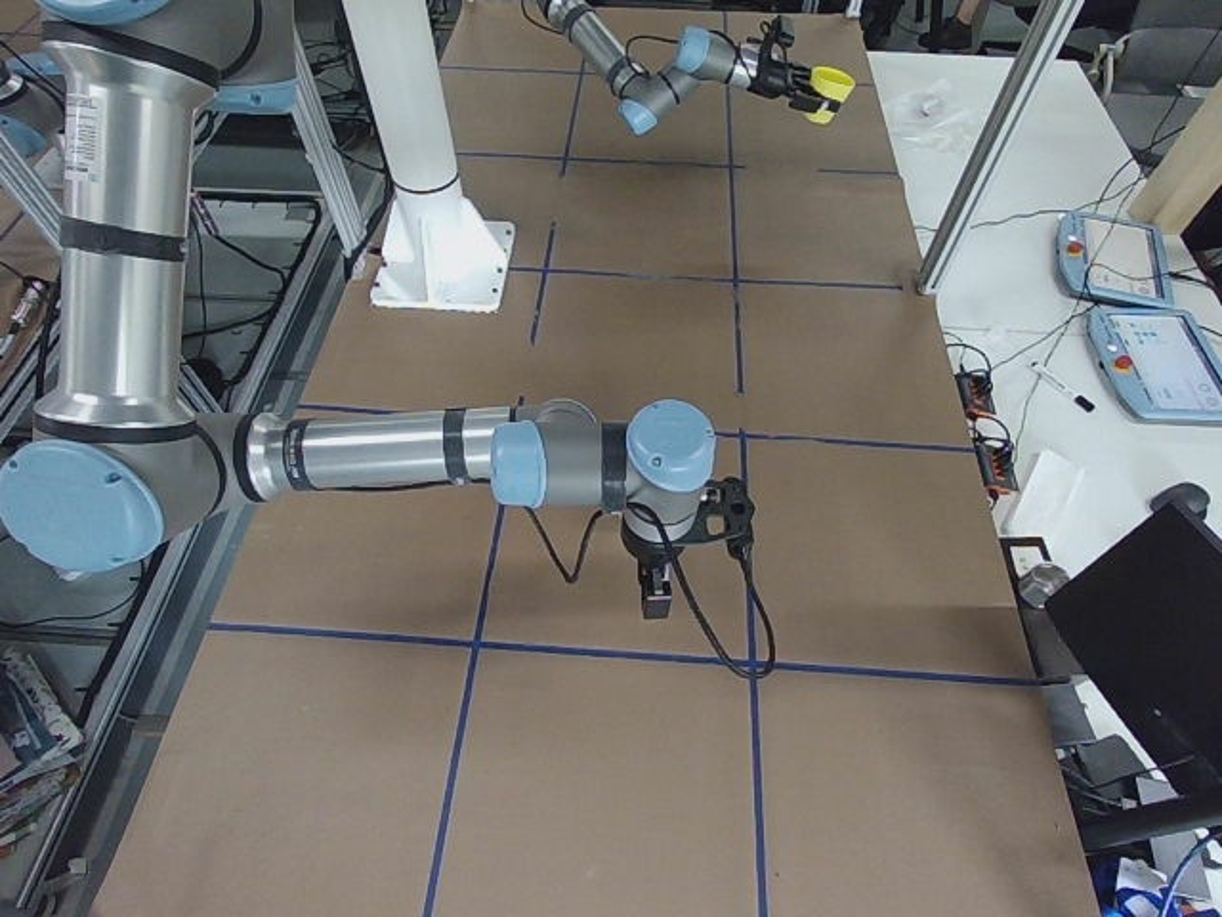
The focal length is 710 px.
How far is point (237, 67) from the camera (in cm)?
62.6
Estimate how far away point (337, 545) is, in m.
1.115
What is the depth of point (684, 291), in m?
1.449
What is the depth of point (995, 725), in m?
0.958
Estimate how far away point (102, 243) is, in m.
0.544
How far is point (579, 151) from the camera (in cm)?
172.3
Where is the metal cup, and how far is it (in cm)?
(1041, 579), 109.8 cm
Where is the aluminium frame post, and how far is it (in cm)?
(1047, 31), 101.6 cm
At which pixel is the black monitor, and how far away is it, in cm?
(1146, 614), 82.3 cm
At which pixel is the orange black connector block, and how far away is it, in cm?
(993, 444), 129.4 cm
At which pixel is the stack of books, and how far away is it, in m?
(39, 747), 1.511 m
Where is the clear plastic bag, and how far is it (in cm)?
(925, 113), 196.0 cm
